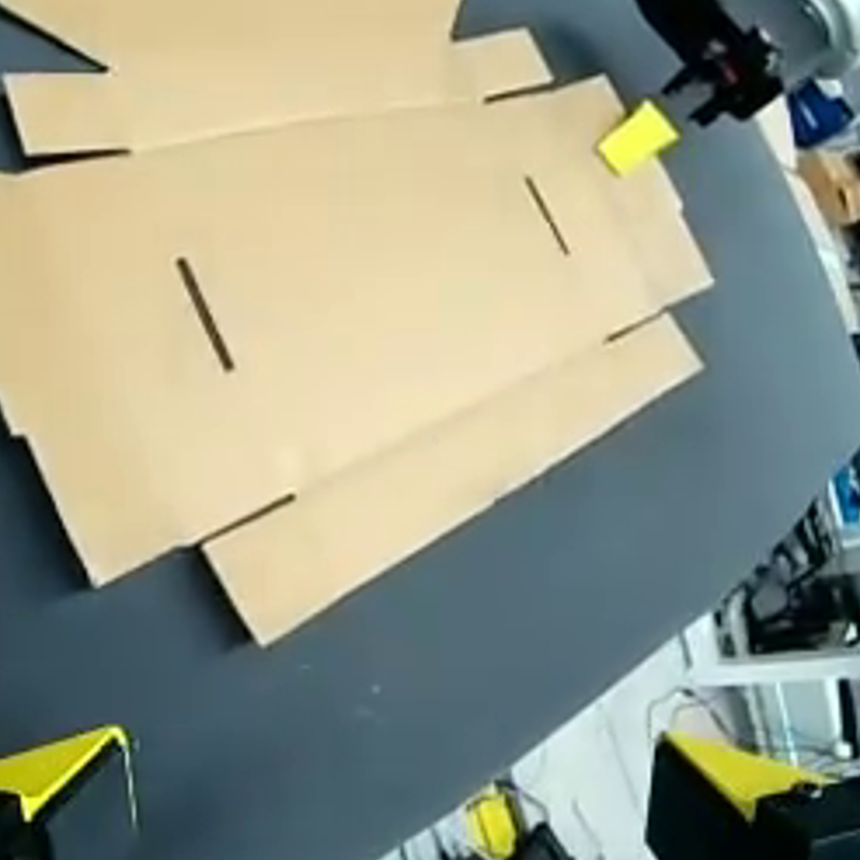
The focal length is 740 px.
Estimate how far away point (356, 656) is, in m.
0.246
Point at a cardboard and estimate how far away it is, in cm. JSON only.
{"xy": [301, 555], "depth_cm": 24.0}
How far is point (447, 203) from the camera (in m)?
0.314
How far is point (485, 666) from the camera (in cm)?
27.7
